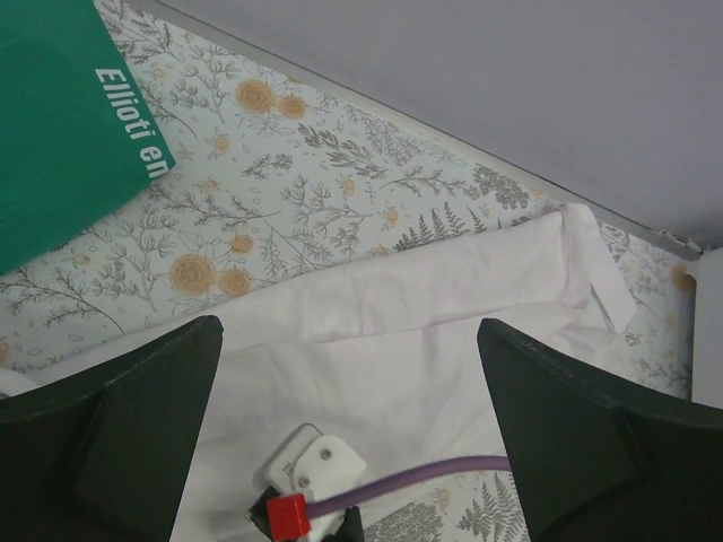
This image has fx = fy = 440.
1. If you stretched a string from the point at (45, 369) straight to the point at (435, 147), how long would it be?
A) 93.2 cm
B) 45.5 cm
B
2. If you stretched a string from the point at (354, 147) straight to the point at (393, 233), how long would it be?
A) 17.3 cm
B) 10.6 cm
B
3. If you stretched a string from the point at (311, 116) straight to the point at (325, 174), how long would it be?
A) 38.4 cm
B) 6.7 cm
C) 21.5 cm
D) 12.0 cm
B
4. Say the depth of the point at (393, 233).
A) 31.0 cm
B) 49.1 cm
B
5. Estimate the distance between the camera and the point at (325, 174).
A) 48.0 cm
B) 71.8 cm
A
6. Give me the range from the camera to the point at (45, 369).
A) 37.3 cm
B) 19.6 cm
A
